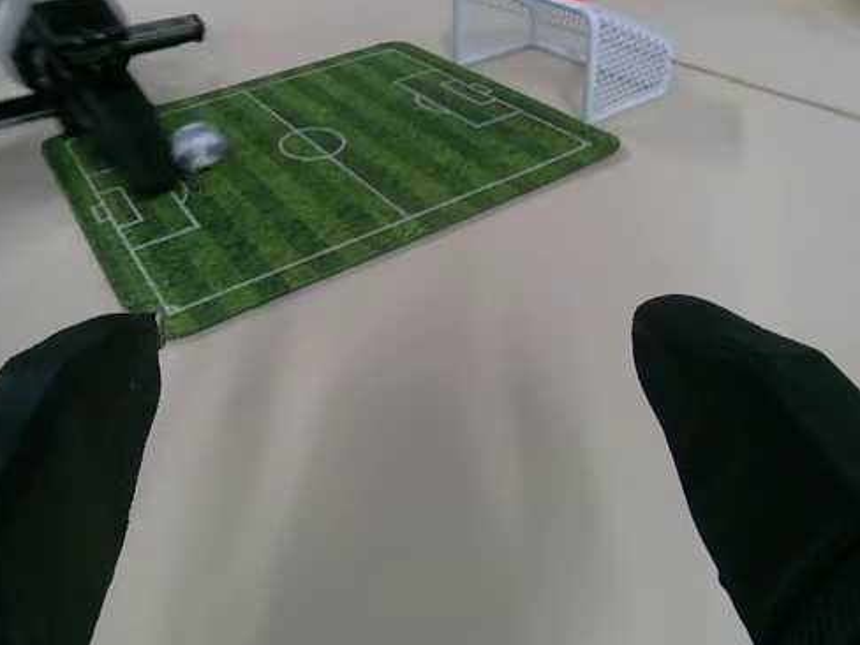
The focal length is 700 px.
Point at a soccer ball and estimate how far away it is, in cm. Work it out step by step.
Location: (200, 145)
Edges: (187, 126), (208, 167)
Apparent span = √((208 - 187)² + (167 - 126)²) = 46 px
Physical span ≈ 2.4 cm
Depth = focal length × physical span / apparent span = 700 × 2.4 / 46 = 36.5 cm
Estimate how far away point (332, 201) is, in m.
0.305
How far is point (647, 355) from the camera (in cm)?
9.5
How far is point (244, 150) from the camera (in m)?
0.349
